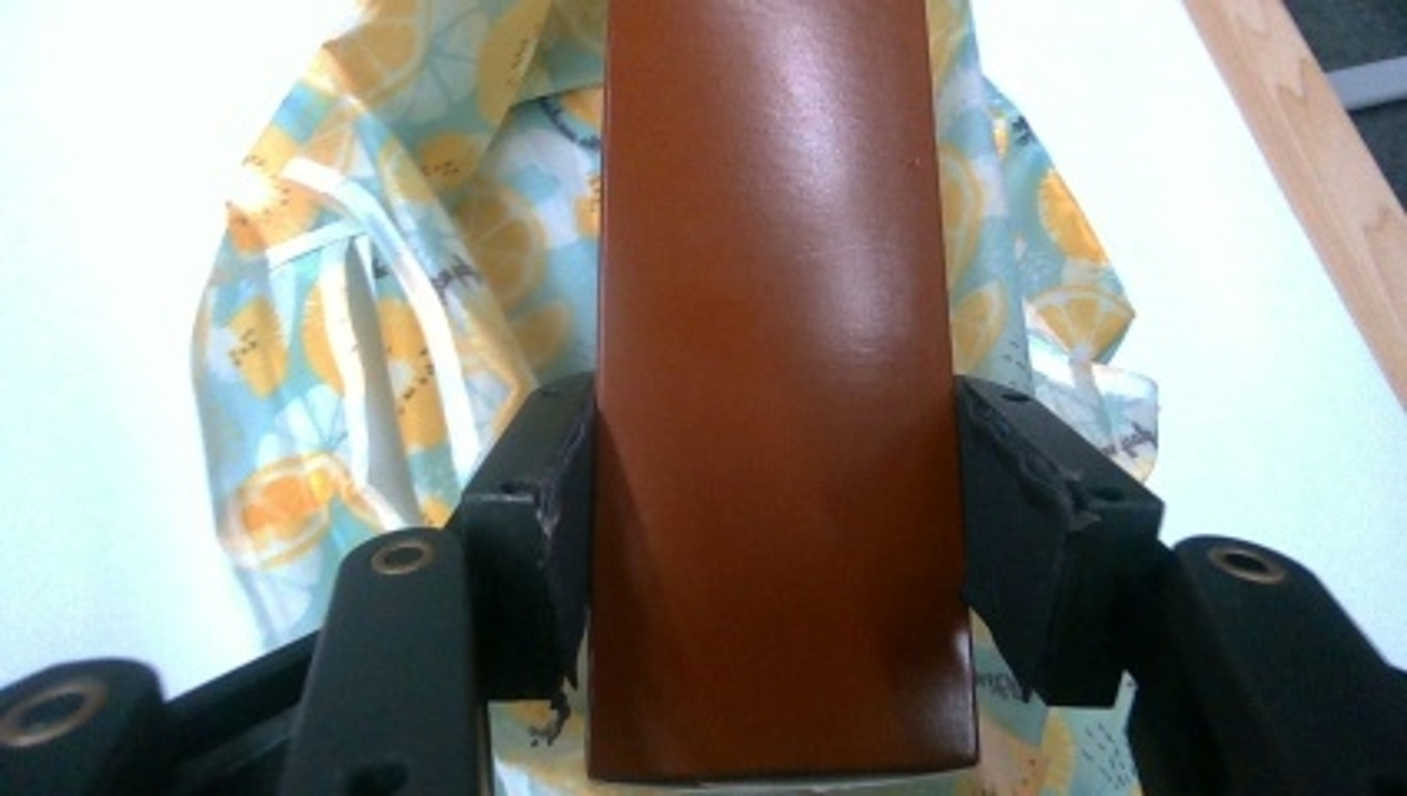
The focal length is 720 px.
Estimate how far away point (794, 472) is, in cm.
8.6
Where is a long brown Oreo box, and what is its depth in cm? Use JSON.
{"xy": [784, 655], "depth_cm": 8.0}
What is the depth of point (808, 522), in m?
0.084
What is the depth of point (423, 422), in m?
0.203
